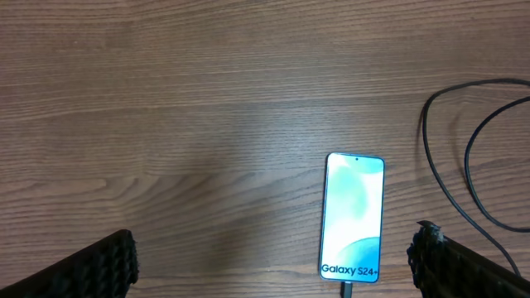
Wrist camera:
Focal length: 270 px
right of the claw: the phone located at (352,218)?
Yes.
How far does the hand have to reach forward to get level with the phone located at (352,218) (centimeters)?
19.7 centimeters.
